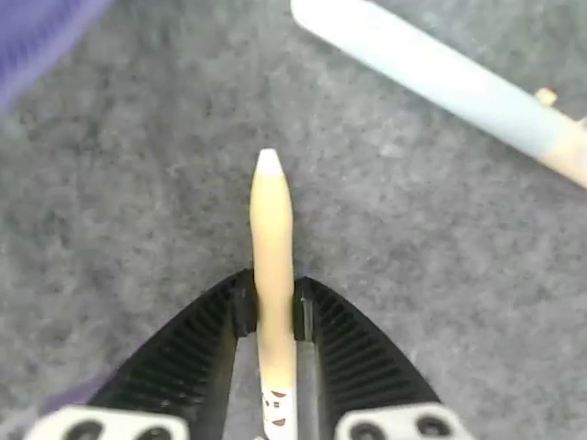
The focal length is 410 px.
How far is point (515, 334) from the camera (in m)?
0.132
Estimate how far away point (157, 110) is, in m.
0.107
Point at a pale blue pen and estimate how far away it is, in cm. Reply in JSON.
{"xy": [441, 73], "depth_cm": 10.2}
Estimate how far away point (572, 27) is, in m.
0.105
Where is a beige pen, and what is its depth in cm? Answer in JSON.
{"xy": [271, 219], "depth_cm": 10.6}
